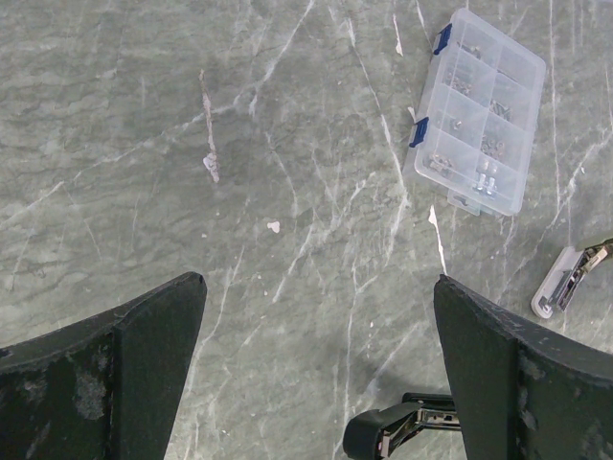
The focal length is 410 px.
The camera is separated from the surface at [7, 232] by 32.4 cm.
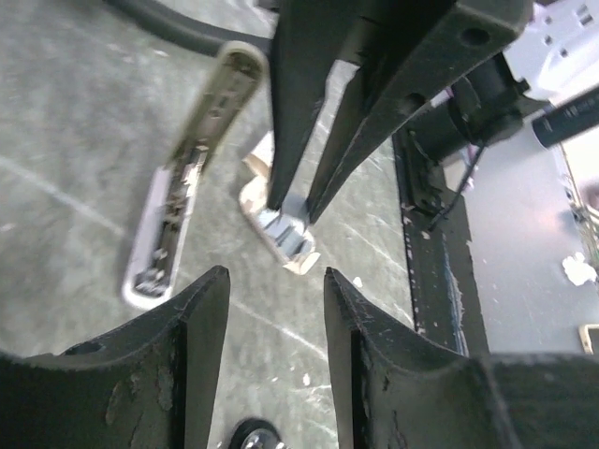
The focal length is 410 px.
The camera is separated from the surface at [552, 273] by 63.3 cm.
